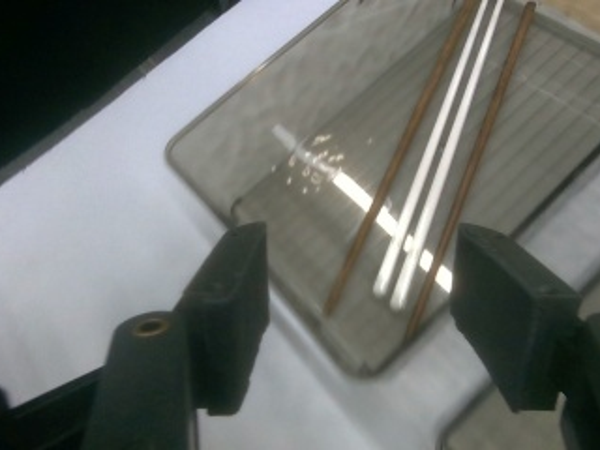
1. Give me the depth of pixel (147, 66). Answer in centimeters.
124 centimeters
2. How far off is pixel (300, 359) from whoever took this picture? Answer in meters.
0.23 meters
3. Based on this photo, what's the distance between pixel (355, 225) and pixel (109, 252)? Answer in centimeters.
17 centimeters
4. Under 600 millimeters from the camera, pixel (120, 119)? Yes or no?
yes
